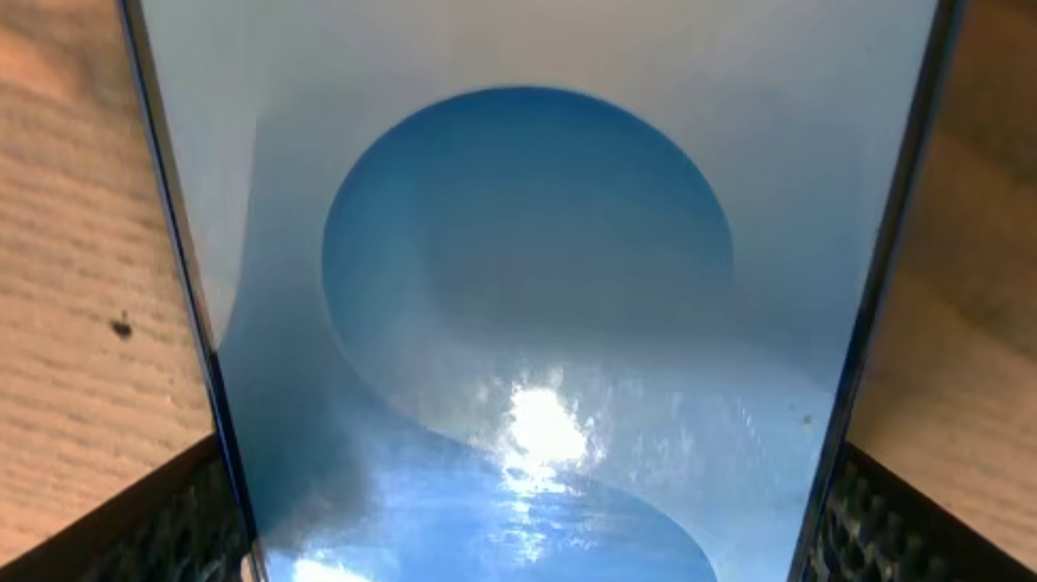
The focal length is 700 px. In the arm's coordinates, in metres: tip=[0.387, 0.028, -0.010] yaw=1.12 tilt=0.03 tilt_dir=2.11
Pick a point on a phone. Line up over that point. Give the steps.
Phone: pixel (540, 71)
Where the gripper would land: (527, 476)
Gap right in the picture ≈ 0.002 m
Gap up in the picture ≈ 0.056 m
Picture right, in the arm's axes = (cos(yaw), sin(yaw)) = (cos(1.12), sin(1.12)) = (0.436, 0.900)
Picture up, in the arm's axes = (-sin(yaw), cos(yaw)) = (-0.900, 0.436)
Move = gap right × picture right + gap up × picture up = 0.002 × (0.436, 0.900) + 0.056 × (-0.900, 0.436) = (-0.050, 0.026) m
New position = tip + move = (0.387, 0.028) + (-0.050, 0.026) = (0.337, 0.054) m
Distance to move = √((-0.050)² + 0.026²) = 0.056 m
Lined up before the move (within 0.02 m)? 0.056 ≥ 0.02, so no
